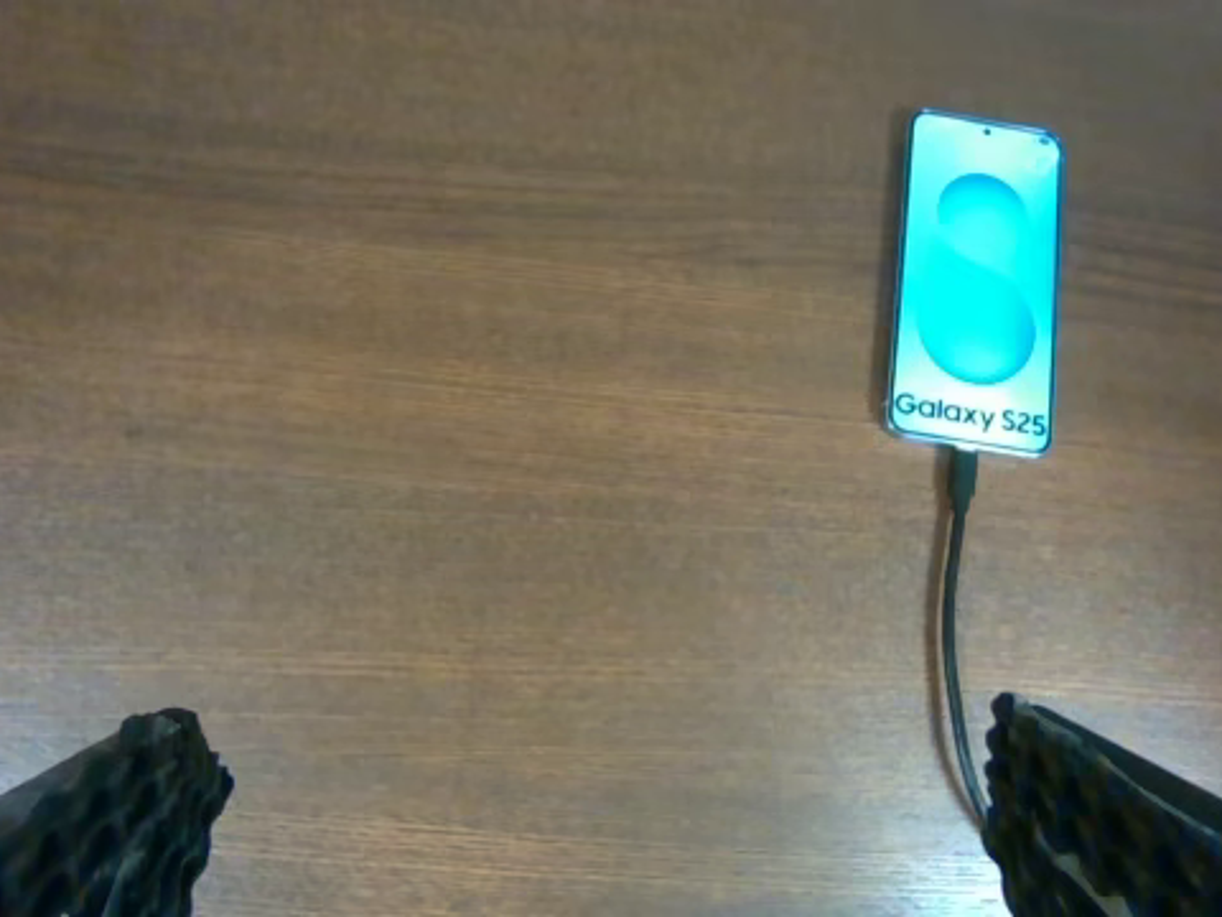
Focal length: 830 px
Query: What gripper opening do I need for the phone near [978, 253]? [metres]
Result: 0.068m
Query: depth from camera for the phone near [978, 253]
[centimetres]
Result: 34.7cm
